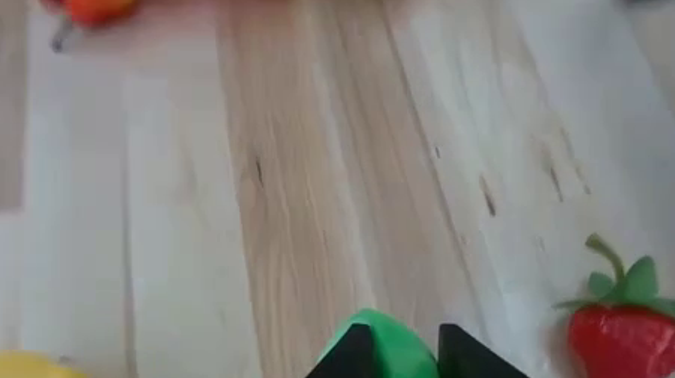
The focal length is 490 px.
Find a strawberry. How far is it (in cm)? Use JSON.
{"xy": [630, 336], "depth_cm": 13.6}
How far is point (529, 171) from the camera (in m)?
0.186
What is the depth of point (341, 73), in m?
0.207
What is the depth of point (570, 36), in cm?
20.6
